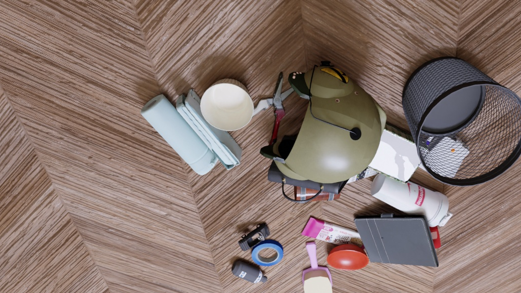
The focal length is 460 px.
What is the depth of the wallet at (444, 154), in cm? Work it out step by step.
Edge pixels: (422, 142), (460, 166)
Actual size ≈ 11.2 cm
Apparent size = sqrt((460 - 422)^2 + (166 - 142)^2) = 45 px
Distance from the camera = focal length * actual size / apparent size = 460 * 11.2 / 45 = 114.5 cm
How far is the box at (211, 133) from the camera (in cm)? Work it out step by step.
Edge pixels: (181, 95), (238, 164)
Actual size ≈ 20.6 cm
Apparent size = sqrt((238 - 181)^2 + (164 - 95)^2) = 89 px
Distance from the camera = focal length * actual size / apparent size = 460 * 20.6 / 89 = 106.5 cm
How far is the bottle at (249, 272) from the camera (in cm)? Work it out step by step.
Edge pixels: (232, 265), (267, 279)
Actual size ≈ 11.1 cm
Apparent size = sqrt((267 - 232)^2 + (279 - 265)^2) = 38 px
Distance from the camera = focal length * actual size / apparent size = 460 * 11.1 / 38 = 134.4 cm
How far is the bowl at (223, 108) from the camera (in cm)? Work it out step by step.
Edge pixels: (200, 105), (253, 105)
Actual size ≈ 12.0 cm
Apparent size = 253 - 200 = 53 px
Distance from the camera = focal length * actual size / apparent size = 460 * 12.0 / 53 = 104.2 cm
